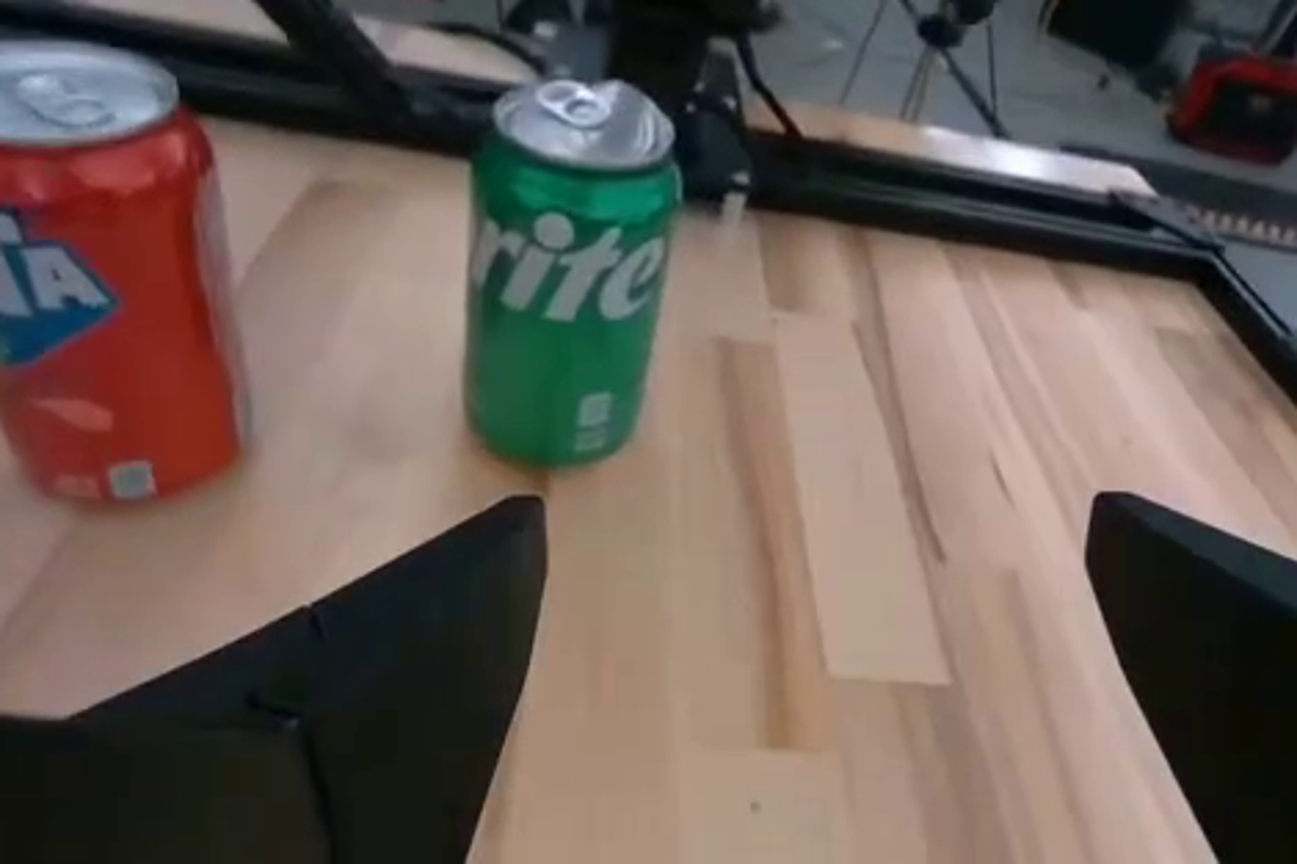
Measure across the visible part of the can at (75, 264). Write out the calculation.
True size ≈ 12.6 cm
Edge pixels: (36, 42), (116, 498)
Apparent size = √((116 - 36)² + (498 - 42)²) = 463 px
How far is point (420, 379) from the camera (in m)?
0.348
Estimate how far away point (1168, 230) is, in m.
0.583
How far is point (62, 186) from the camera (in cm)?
20.8
